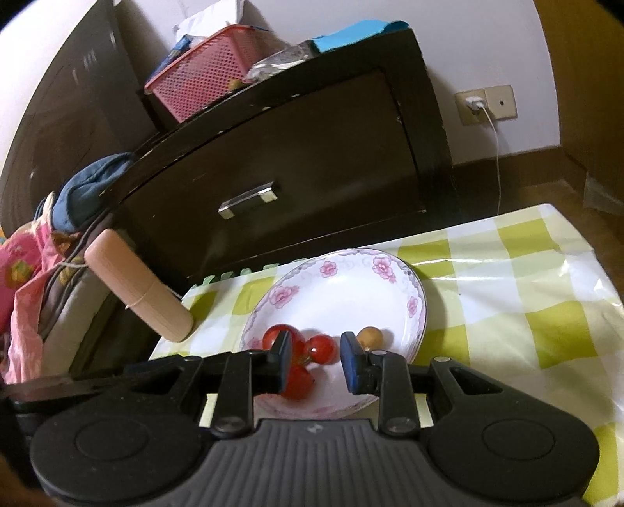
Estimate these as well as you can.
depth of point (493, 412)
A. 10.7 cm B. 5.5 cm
B
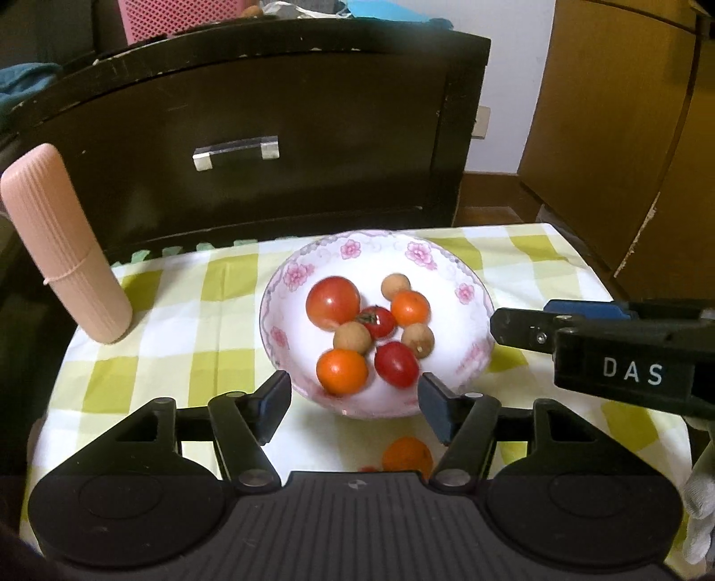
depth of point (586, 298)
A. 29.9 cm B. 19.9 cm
A
